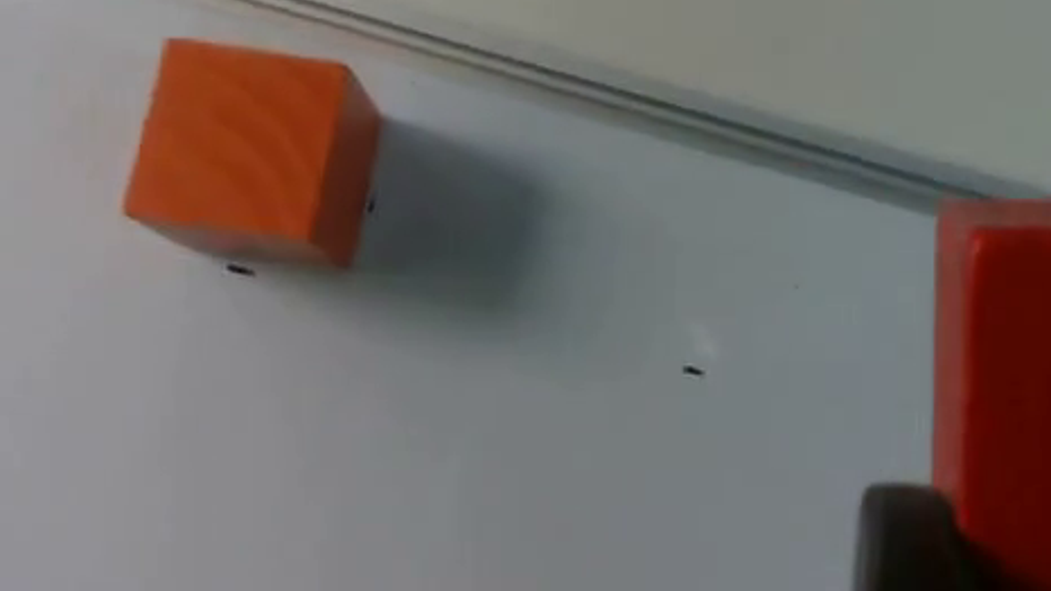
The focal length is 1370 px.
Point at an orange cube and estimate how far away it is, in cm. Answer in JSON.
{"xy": [258, 140], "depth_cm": 35.9}
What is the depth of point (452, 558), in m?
0.40
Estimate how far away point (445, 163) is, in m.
0.41
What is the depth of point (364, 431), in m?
0.40
